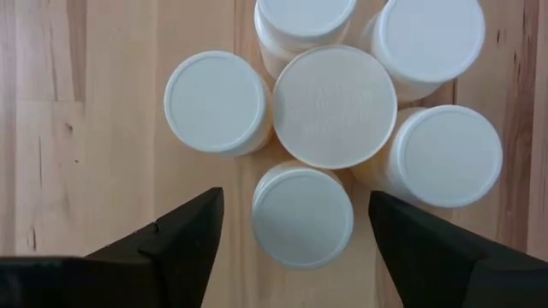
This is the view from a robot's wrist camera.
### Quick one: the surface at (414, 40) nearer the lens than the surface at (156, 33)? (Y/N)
Y

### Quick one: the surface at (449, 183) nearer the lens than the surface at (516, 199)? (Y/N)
Y

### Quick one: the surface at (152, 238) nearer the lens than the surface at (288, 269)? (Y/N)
Y

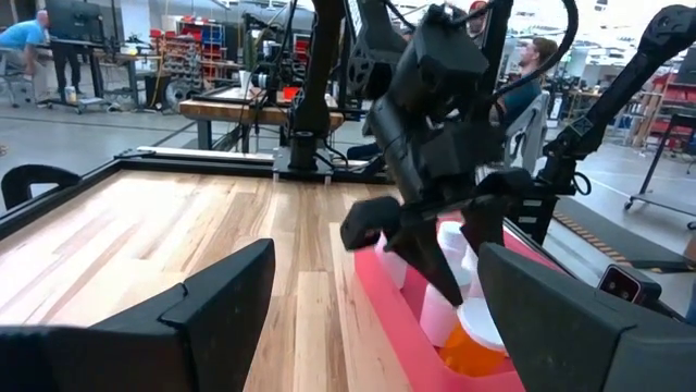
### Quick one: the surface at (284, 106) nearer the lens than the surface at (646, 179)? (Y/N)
Y

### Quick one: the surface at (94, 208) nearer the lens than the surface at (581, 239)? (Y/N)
Y

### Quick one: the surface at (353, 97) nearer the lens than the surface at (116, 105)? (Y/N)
Y

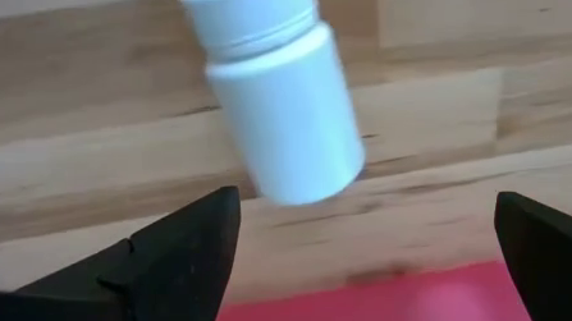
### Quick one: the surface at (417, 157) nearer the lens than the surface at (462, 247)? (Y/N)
Y

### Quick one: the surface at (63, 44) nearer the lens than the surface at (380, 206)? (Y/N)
Y

